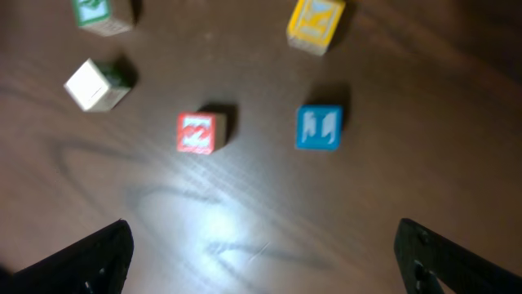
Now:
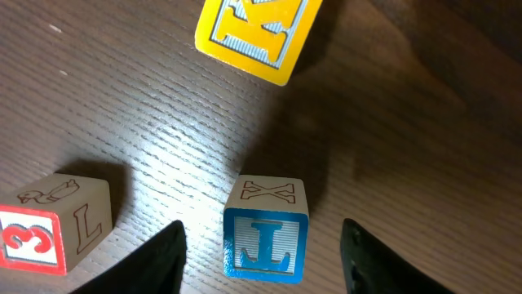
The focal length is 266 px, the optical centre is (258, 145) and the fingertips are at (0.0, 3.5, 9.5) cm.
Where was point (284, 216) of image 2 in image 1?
[328, 110]
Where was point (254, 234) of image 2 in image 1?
[313, 121]
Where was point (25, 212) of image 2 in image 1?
[197, 116]
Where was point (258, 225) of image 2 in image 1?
[315, 117]
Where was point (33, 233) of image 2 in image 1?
[199, 128]
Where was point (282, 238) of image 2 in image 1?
[327, 122]
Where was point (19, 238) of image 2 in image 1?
[192, 132]
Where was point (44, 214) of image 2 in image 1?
[207, 116]
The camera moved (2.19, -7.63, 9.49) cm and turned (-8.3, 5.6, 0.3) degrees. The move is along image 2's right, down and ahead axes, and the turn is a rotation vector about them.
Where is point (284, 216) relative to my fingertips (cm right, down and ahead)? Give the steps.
Same point in image 1: (328, 110)
Lens distortion: small
Without the rotation = (328, 110) rotated by (8.3, -5.6, -0.3) degrees = (302, 71)
Disparity in y = 71 - 216 = -145 px
Pixels from centre = 71 - 145 = -74 px
Depth = (focal length * move down - pixels from centre * move ahead) / disparity = (266 * (-7.63) - (-74) * 9.49) / (-145) = (-2029.58 - (-702.26)) / (-145) = -1327.32 / (-145) = 9.2 cm
Right of the camera = (x - centre x) * depth / focal length = (284 - 258) * 9.2 / 266 = 0.9 cm
Down from the camera = (y - centre y) * depth / focal length = (216 - 145) * 9.2 / 266 = 2.5 cm
From the fingertips = (right, down, depth) - fingertips = (0.9, 2.5, 9.2) - (0.0, 3.5, 9.5) = (0.9, -1.0, -0.3) cm
Between the fingers? maybe
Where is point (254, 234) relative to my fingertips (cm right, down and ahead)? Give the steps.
Same point in image 1: (313, 121)
Lens distortion: small
Without the rotation = (313, 121) rotated by (8.3, -5.6, -0.3) degrees = (287, 82)
Disparity in y = 82 - 234 = -152 px
Pixels from centre = 82 - 145 = -63 px
Depth = (focal length * move down - pixels from centre * move ahead) / disparity = (266 * (-7.63) - (-63) * 9.49) / (-152) = (-2029.58 - (-597.87)) / (-152) = -1431.71 / (-152) = 9.4 cm
Right of the camera = (x - centre x) * depth / focal length = (254 - 258) * 9.4 / 266 = -0.1 cm
Down from the camera = (y - centre y) * depth / focal length = (234 - 145) * 9.4 / 266 = 3.1 cm
From the fingertips = (right, down, depth) - fingertips = (-0.1, 3.1, 9.4) - (0.0, 3.5, 9.5) = (-0.1, -0.4, -0.1) cm
Between the fingers? yes
